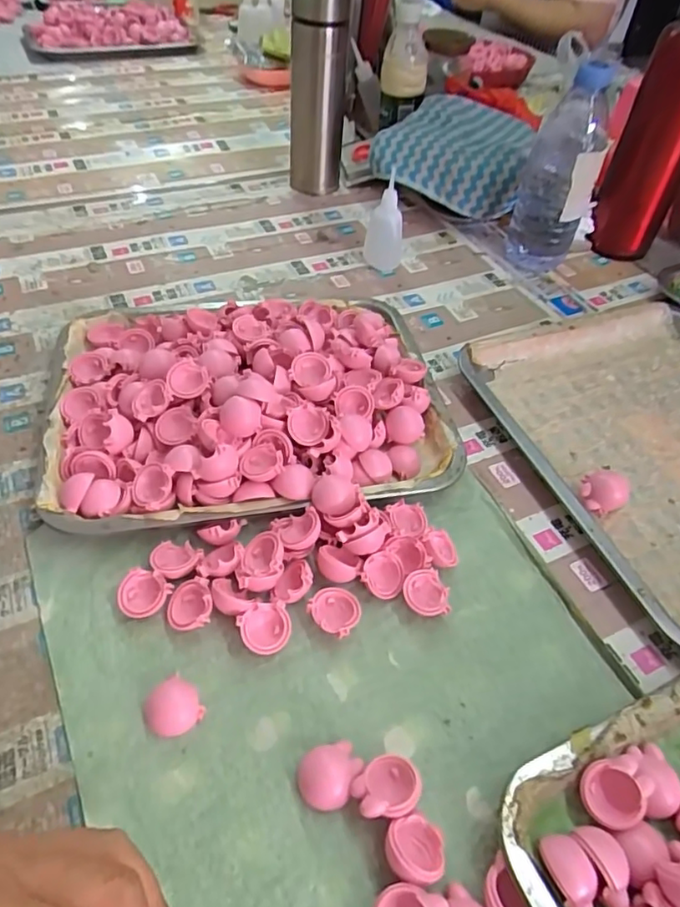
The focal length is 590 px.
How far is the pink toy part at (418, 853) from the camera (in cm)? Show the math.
Opposite edges: (416, 812), (416, 884)
Physical span ≈ 3.4 cm
Span in pixels = 884 - 812 = 72 px
Distance = focal length · physical span / span in pixels = 590 · 3.4 / 72 = 27.9 cm
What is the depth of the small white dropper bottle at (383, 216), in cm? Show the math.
Opposite edges: (392, 169), (392, 272)
Physical span ≈ 10.8 cm
Span in pixels = 272 - 169 = 103 px
Distance = focal length · physical span / span in pixels = 590 · 10.8 / 103 = 61.9 cm
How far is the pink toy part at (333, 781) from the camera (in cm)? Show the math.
Opposite edges: (329, 743), (329, 812)
Physical span ≈ 3.5 cm
Span in pixels = 812 - 743 = 69 px
Distance = focal length · physical span / span in pixels = 590 · 3.5 / 69 = 29.9 cm
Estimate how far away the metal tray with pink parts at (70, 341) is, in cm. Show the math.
Opposite edges: (37, 442), (455, 426)
Physical span ≈ 32.7 cm
Span in pixels = √((455 - 37)² + (442 - 426)²) = 418 px
Distance = focal length · physical span / span in pixels = 590 · 32.7 / 418 = 46.2 cm
